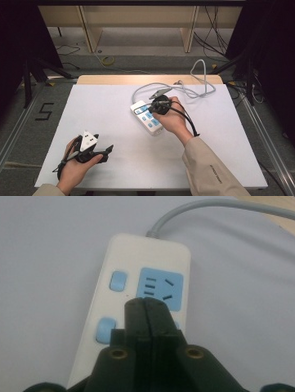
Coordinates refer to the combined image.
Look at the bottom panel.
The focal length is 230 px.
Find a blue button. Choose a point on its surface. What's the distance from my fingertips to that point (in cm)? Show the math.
Where the fingertips would meet: at (141, 314), depth ≈ 11.2 cm
Blue button: at (105, 330), depth ≈ 16.0 cm
Ahead = object depth − fingertip depth = 16.0 − 11.2 = 4.8 cm
Right of the fingertips ≈ -2.1 cm
Down from the fingertips ≈ 1.4 cm
Straight-line distance = √(ahead² + right² + down²) = √(4.8² + (-2.1)² + 1.4²) = 5.4 cm
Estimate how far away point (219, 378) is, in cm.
6.1
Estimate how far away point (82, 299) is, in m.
0.204
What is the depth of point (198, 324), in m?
0.199
